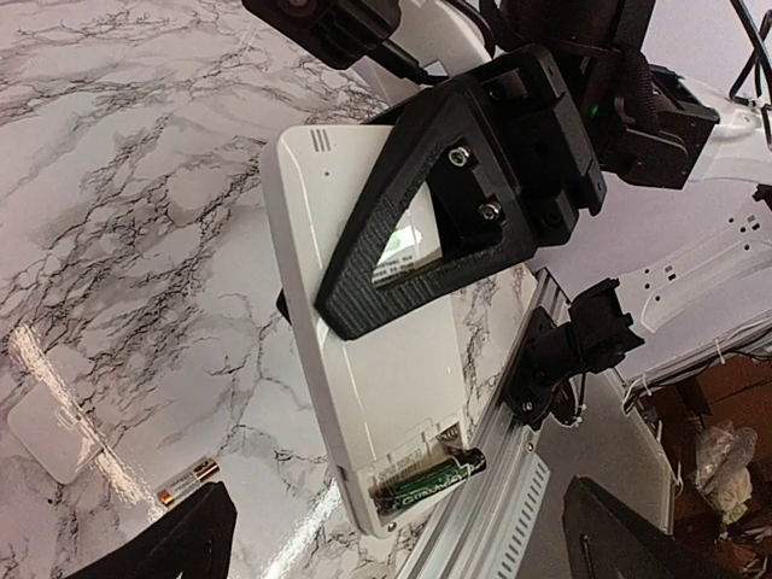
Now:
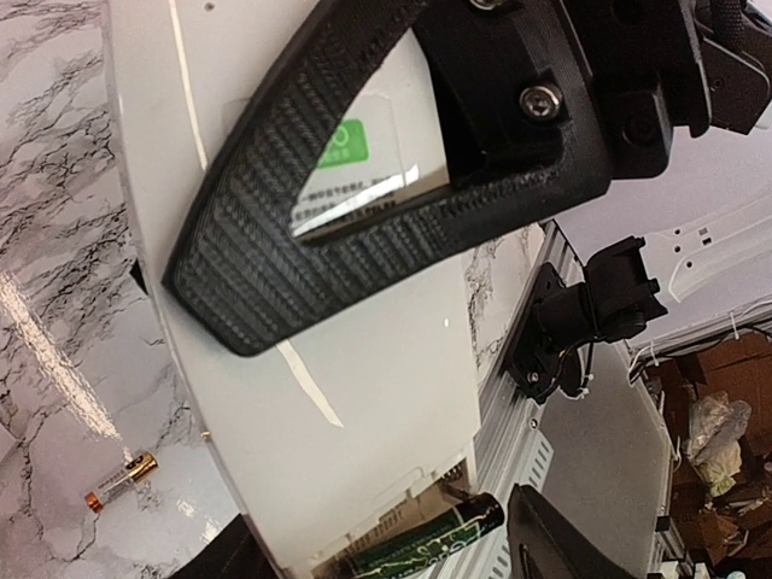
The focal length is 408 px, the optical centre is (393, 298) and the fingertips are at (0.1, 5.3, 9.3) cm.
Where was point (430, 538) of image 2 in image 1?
[438, 472]
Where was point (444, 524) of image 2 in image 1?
[446, 464]
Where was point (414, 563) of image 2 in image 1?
[428, 488]
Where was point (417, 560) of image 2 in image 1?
[430, 486]
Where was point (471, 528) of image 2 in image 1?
[464, 467]
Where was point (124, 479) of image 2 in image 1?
[192, 479]
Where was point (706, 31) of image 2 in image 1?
[629, 122]
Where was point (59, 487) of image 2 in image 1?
[135, 486]
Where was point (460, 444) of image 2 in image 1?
[454, 409]
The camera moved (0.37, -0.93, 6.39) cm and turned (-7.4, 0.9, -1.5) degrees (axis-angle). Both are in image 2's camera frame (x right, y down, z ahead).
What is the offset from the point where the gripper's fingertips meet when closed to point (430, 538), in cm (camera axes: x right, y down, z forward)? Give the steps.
Match in image 1: (438, 472)
Lens distortion: too large to triangulate
Estimated depth ≈ 8.2 cm
Right of the camera ≈ 0.8 cm
Down from the camera ≈ 5.5 cm
From the fingertips = (right, down, depth) − fingertips = (0.8, 5.5, 8.2) − (0.1, 5.3, 9.3) = (0.7, 0.2, -1.1) cm
Between the fingers? yes
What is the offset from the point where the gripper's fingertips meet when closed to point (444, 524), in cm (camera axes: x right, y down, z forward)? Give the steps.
Match in image 1: (446, 464)
Lens distortion: noticeable, but triangulation still works here
With the camera's turn undone = (446, 464) rotated by (7.4, -0.9, 1.5) degrees = (434, 406)
Disparity in y = 406 − 524 = -118 px
Pixels from centre = 406 − 298 = 108 px
Depth = (focal length × move down − pixels from centre × move ahead) ÷ disparity = (408 × (-0.93) − 108 × 6.39) ÷ (-118) = (-379.44 − 690.12) ÷ (-118) = -1069.56 ÷ (-118) = 9.1 cm
Right of the camera ≈ 1.3 cm
Down from the camera ≈ 5.6 cm
From the fingertips = (right, down, depth) − fingertips = (1.3, 5.6, 9.1) − (0.1, 5.3, 9.3) = (1.2, 0.3, -0.2) cm
Between the fingers? yes
